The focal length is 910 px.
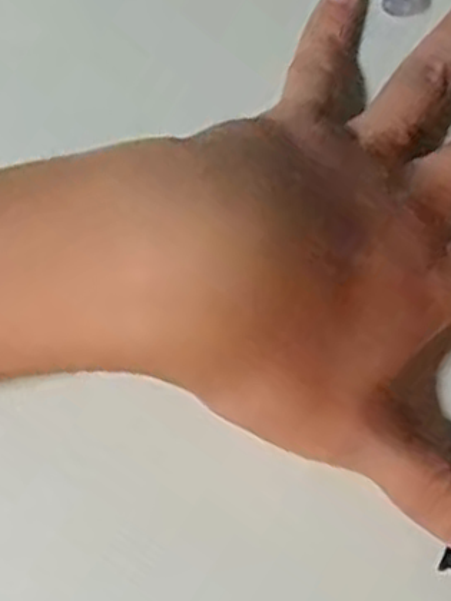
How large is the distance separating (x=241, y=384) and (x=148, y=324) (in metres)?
0.030

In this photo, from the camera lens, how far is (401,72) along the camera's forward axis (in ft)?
0.962

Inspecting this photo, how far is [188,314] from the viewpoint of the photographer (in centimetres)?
21.2

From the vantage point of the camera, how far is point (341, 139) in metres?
0.263

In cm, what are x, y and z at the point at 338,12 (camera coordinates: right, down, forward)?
(3.8, -9.5, 30.4)

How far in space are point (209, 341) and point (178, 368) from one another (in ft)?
0.033

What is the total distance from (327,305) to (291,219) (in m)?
0.024

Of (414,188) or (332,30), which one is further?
(332,30)

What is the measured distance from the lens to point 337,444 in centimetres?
24.5

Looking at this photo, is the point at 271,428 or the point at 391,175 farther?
the point at 391,175

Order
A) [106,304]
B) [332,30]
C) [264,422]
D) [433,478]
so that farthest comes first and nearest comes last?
[332,30]
[433,478]
[264,422]
[106,304]

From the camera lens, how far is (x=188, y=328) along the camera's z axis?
0.214 meters

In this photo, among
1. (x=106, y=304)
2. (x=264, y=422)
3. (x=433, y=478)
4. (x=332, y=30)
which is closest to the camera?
(x=106, y=304)

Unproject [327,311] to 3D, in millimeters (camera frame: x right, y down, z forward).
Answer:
(26, 3, 227)

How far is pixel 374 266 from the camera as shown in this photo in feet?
0.761

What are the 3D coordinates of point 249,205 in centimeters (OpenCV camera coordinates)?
(0.6, -2.2, 21.5)

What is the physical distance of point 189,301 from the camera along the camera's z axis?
212 mm

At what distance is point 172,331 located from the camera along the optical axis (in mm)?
213

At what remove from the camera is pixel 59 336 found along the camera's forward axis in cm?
21.2

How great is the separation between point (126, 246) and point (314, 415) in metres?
0.068

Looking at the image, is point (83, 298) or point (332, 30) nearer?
point (83, 298)

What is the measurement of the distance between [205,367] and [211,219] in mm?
36
